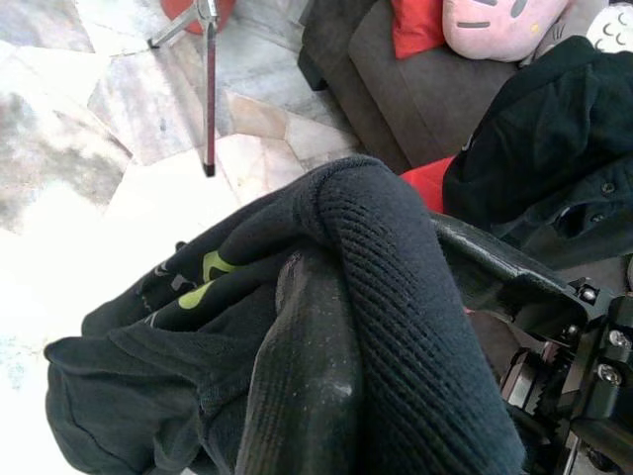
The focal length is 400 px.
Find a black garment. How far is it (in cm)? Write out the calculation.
Position in the image: (546, 158)
Opposite edges: (538, 59), (538, 228)
Apparent size = 228 - 59 = 169 px
Real size ~ 20.5 cm
Depth = focal length * real size / apparent size = 400 * 20.5 / 169 = 48.5 cm
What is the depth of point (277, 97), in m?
1.220
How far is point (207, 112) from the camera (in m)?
0.911
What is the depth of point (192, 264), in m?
0.146
